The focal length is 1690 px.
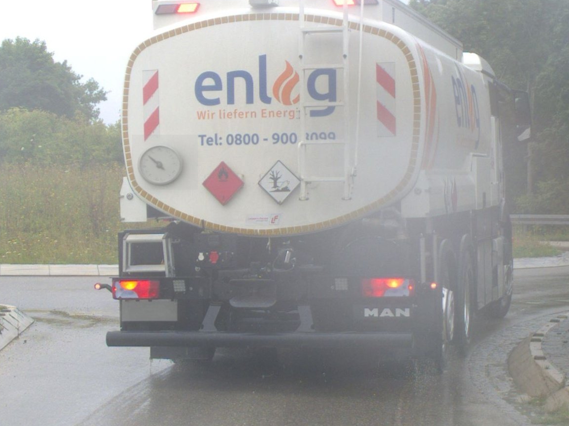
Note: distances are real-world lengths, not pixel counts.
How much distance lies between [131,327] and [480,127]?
302 cm

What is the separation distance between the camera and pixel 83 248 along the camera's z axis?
12.9 m

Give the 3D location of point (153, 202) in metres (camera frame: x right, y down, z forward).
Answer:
(-1.01, -0.08, 13.00)

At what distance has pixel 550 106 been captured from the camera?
41.0 feet

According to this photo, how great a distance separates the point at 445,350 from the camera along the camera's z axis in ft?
41.1

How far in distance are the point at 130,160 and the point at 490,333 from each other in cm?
308

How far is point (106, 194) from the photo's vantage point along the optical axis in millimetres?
12875

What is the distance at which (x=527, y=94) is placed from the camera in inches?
493

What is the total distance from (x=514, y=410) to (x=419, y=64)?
8.63 ft

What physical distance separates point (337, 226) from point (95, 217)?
185 cm

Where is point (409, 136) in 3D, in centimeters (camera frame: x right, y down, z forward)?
(93, -57, 1259)

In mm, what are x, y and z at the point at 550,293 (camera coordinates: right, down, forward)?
(1916, 575, 12243)

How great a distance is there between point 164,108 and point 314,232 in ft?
5.02

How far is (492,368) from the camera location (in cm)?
1245

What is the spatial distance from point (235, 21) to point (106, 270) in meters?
2.13

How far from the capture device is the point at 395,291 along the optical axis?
12326 mm

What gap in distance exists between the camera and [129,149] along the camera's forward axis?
42.5 ft

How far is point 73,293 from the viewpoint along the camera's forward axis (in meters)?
12.8
